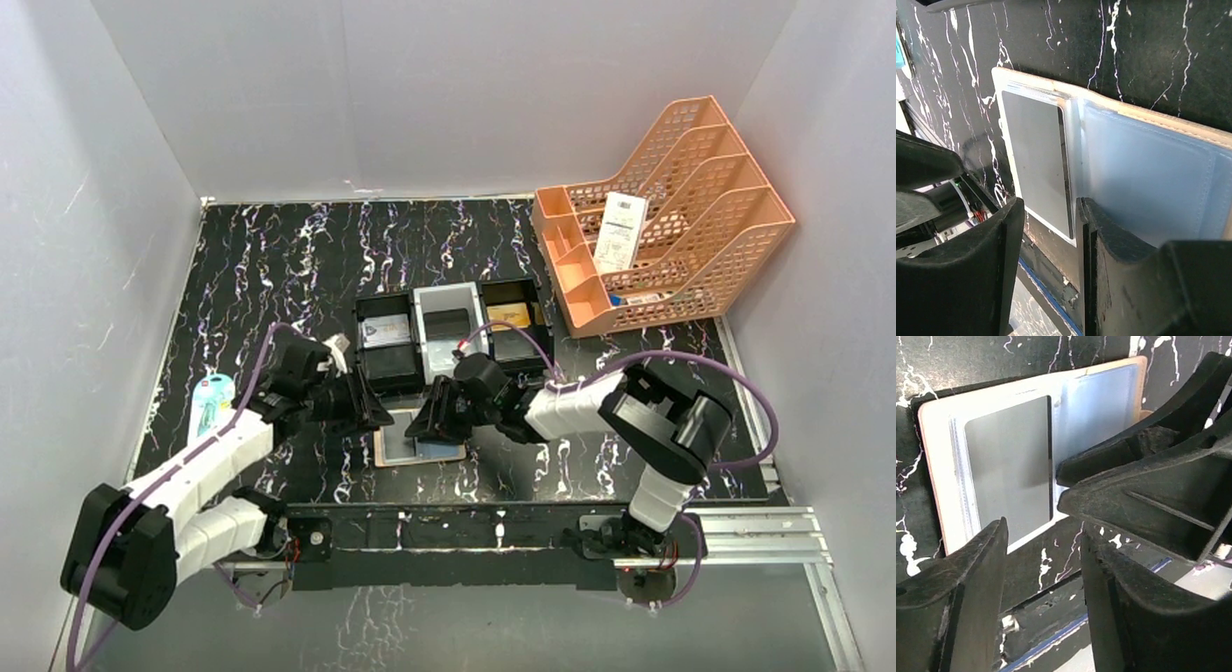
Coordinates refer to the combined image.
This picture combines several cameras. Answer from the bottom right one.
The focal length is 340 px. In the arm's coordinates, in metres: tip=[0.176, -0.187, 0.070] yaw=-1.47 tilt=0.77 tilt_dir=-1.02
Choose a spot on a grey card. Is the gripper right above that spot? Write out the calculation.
Grey card: pixel (1009, 476)
Going straight down, the gripper lands at: (986, 484)
Error right in the picture ≈ 0.014 m
Error up in the picture ≈ 0.000 m
Picture right, in the arm's axes = (cos(yaw), sin(yaw)) = (cos(-1.47), sin(-1.47)) = (0.101, -0.995)
Picture up, in the arm's axes = (-sin(yaw), cos(yaw)) = (0.995, 0.101)
Move = error right × picture right + error up × picture up = 0.014 × (0.101, -0.995) + 0.000 × (0.995, 0.101) = (0.001, -0.014) m
New position = tip + move = (0.176, -0.187) + (0.001, -0.014) = (0.177, -0.201) m
Length of the move = √(0.001² + (-0.014)²) = 0.014 m
Lined up (within 0.02 m)? 0.014 < 0.02, so yes
